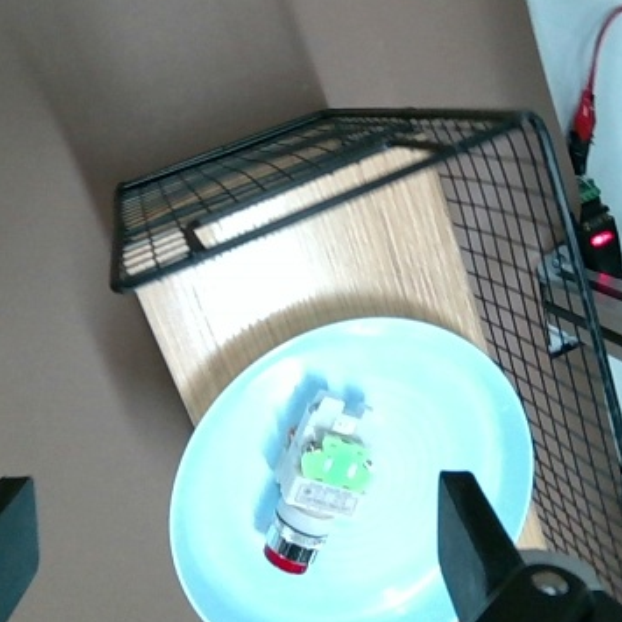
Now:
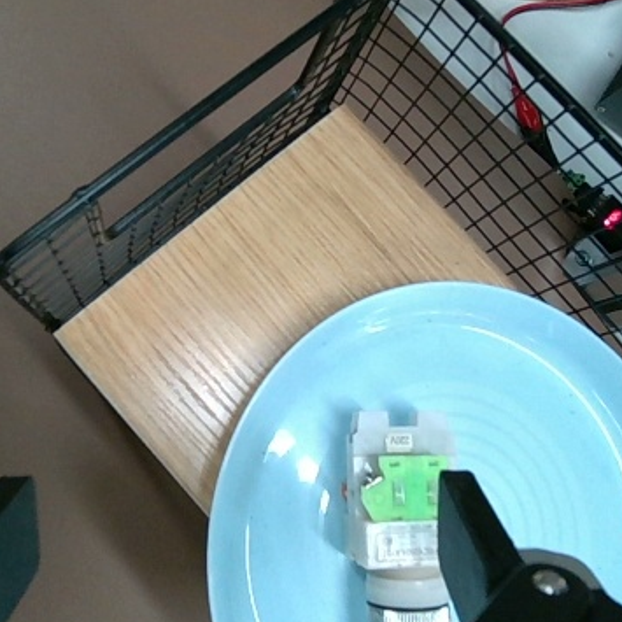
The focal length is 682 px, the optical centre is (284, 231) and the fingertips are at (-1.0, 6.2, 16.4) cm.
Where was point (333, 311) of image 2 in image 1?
[340, 315]
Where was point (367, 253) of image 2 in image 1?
[383, 267]
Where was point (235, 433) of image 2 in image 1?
[233, 382]
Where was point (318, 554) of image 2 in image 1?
[255, 466]
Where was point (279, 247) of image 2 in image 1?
[318, 241]
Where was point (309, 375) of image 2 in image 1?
[301, 349]
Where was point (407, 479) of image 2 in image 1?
[337, 457]
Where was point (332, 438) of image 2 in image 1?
[297, 397]
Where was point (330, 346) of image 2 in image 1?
[326, 335]
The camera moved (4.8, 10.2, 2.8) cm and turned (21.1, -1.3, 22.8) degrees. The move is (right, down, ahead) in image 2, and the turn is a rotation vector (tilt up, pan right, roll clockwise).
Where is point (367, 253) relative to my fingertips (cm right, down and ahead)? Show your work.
Same point in image 1: (383, 267)
Lens distortion: small
Corrected for the turn = (383, 267) rotated by (-21.1, 1.3, -22.8) degrees = (467, 479)
Disparity in y = 479 - 253 = 226 px
Pixels from centre = 479 - 231 = 248 px
Depth = (focal length · move down - pixels from centre · move ahead) / disparity = (682 · 10.2 - 248 · 2.8) / 226 = (6956.4 - 694.4) / 226 = 6262 / 226 = 27.7 cm
Right of the camera = (x - centre x) · depth / focal length = (367 - 284) · 27.7 / 682 = 3.4 cm
Down from the camera = (y - centre y) · depth / focal length = (253 - 231) · 27.7 / 682 = 0.9 cm
Offset = (right, down, depth) - fingertips = (3.4, 0.9, 27.7) - (-1.0, 6.2, 16.4) = (4.4, -5.3, 11.3) cm
Between the fingers? no
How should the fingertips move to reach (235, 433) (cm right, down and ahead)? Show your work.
Same point in image 1: (233, 382)
Lens distortion: small
Corrected for the turn = (233, 382) rotated by (-21.1, 1.3, -22.8) degrees = (370, 683)
Disparity in y = 683 - 433 = 250 px
Pixels from centre = 683 - 231 = 452 px
Depth = (focal length · move down - pixels from centre · move ahead) / disparity = (682 · 10.2 - 452 · 2.8) / 250 = (6956.4 - 1265.6) / 250 = 5690.8 / 250 = 22.8 cm
Right of the camera = (x - centre x) · depth / focal length = (235 - 284) · 22.8 / 682 = -1.6 cm
Down from the camera = (y - centre y) · depth / focal length = (433 - 231) · 22.8 / 682 = 6.8 cm
Offset = (right, down, depth) - fingertips = (-1.6, 6.8, 22.8) - (-1.0, 6.2, 16.4) = (-0.6, 0.6, 6.4) cm
Between the fingers? no
